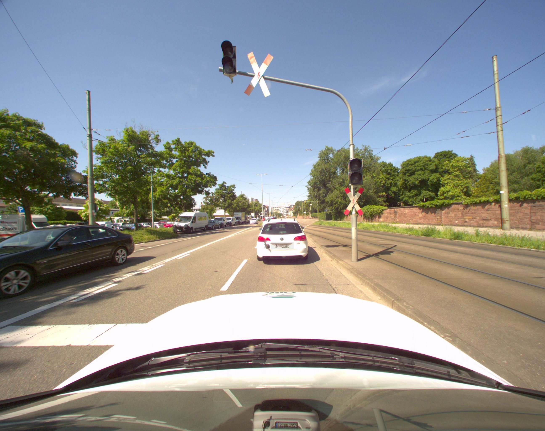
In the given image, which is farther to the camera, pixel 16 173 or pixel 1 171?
pixel 16 173

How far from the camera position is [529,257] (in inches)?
239

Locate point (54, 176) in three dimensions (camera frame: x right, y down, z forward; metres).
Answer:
(-18.16, -3.07, 16.74)

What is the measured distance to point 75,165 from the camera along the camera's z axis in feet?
55.6

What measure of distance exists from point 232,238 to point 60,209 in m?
37.6

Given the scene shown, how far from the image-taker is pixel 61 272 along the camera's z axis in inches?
201

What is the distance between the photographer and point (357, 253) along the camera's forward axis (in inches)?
297

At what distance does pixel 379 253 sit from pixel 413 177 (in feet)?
250

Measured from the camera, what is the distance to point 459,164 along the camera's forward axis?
6008 centimetres

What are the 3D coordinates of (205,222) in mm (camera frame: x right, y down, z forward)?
(-9404, 1064, 27083)

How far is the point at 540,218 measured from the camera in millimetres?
11373

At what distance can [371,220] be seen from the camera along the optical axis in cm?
3184

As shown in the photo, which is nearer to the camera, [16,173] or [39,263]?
[39,263]

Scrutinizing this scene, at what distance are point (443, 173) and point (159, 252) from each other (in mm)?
91772

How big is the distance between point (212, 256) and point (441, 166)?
298ft

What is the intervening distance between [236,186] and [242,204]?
7.76 metres

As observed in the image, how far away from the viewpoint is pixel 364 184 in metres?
42.6

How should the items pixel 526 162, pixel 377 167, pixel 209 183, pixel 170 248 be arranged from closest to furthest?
pixel 170 248 < pixel 209 183 < pixel 377 167 < pixel 526 162

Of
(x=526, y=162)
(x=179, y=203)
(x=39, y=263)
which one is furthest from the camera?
(x=526, y=162)

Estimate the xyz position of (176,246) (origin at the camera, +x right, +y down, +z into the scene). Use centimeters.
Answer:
(-587, 185, 1195)

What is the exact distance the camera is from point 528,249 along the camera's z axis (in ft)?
22.8

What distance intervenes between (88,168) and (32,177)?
25.9ft

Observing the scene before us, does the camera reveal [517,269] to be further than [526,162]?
No
